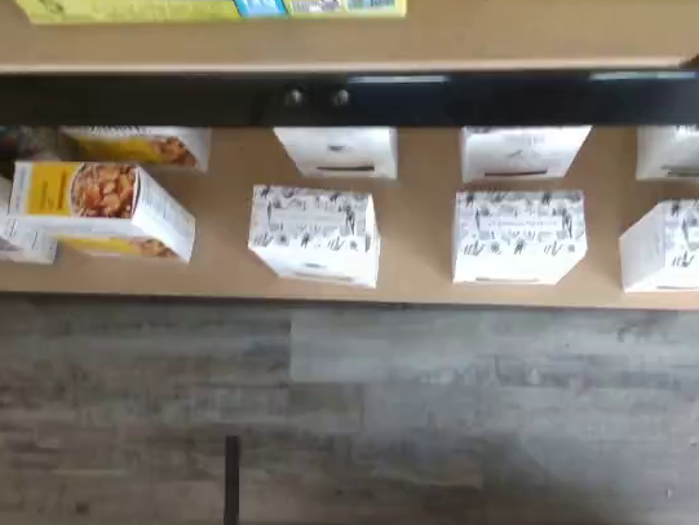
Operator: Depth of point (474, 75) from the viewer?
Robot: 0.312 meters
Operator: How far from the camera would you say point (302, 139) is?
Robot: 0.857 meters
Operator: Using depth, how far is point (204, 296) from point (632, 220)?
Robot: 0.552 meters
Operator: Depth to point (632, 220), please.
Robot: 0.933 meters
